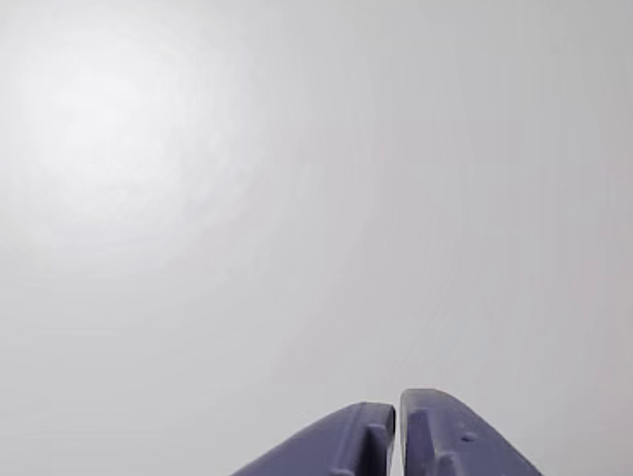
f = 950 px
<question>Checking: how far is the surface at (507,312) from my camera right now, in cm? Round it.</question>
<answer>30 cm.</answer>
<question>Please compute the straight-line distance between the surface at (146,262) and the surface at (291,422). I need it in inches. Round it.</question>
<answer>3 in.</answer>
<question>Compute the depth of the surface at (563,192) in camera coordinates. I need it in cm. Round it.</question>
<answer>30 cm.</answer>
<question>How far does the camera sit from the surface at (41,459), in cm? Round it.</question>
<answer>30 cm.</answer>
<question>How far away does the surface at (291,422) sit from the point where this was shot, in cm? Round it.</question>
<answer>30 cm.</answer>
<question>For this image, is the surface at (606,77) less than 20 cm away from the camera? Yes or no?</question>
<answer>No.</answer>
